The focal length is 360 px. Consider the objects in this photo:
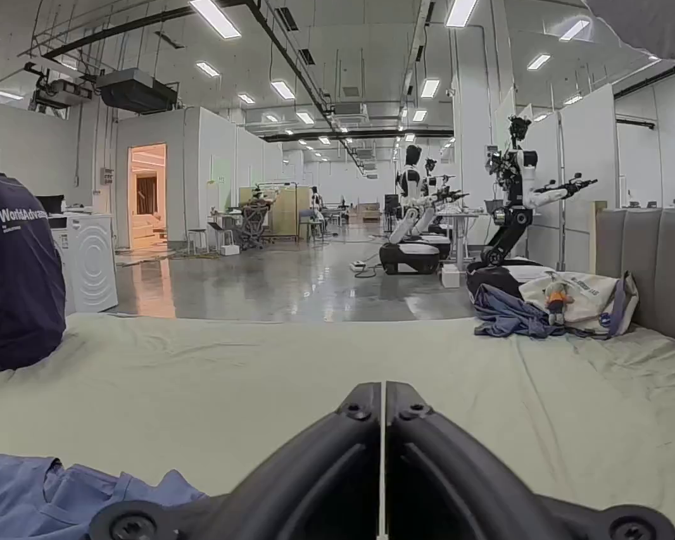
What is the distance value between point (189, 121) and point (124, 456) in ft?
24.742

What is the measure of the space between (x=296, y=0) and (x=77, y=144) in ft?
18.047

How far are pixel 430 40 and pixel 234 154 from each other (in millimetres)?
4884

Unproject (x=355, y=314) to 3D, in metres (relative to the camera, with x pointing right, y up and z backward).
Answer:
(0.141, -0.357, -2.877)

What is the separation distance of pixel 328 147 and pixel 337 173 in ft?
2.040

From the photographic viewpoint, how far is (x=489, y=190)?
18.107ft

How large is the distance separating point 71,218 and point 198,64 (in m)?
6.039

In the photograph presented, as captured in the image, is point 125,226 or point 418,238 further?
point 125,226

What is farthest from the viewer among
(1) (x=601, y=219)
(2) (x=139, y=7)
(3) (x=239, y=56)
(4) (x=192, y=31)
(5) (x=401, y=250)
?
(3) (x=239, y=56)

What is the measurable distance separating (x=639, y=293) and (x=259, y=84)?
325.71 inches

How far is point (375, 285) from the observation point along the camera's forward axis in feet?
12.816

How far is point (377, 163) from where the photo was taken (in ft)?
24.661

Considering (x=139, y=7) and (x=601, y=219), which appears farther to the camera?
(x=139, y=7)

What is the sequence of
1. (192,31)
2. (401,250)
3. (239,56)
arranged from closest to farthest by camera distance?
(401,250)
(192,31)
(239,56)

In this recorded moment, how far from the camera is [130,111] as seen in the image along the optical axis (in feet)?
21.342

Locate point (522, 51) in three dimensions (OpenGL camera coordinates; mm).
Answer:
(3915, 4684, -6046)

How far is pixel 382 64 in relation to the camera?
7254 mm

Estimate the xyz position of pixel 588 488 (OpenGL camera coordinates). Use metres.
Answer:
(0.308, -0.296, -0.334)

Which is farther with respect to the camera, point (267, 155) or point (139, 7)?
point (267, 155)

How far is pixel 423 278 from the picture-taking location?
13.119 feet

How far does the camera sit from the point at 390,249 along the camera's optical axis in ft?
13.996

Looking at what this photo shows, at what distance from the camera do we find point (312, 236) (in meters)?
7.570

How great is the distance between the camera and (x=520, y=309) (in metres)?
0.985
